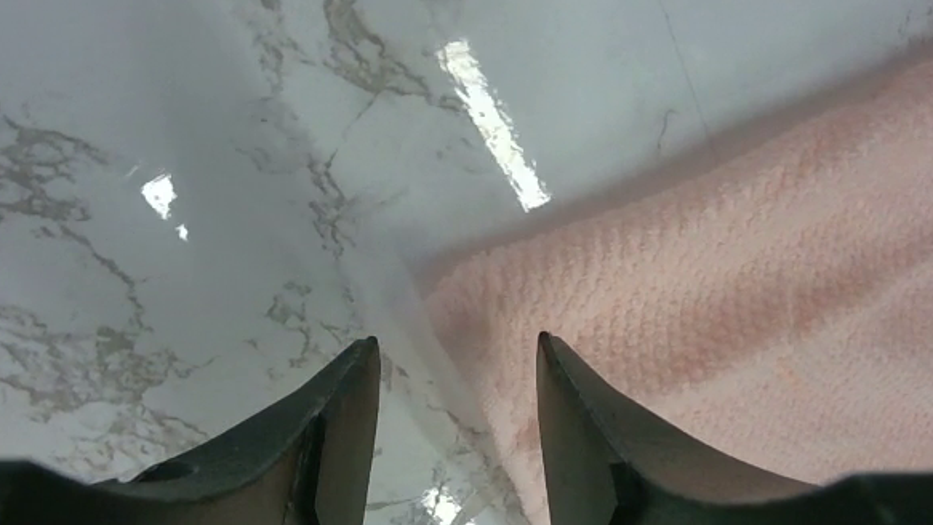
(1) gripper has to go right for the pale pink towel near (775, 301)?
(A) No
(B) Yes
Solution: B
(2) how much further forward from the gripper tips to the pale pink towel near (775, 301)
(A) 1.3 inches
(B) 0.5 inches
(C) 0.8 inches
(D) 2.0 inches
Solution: A
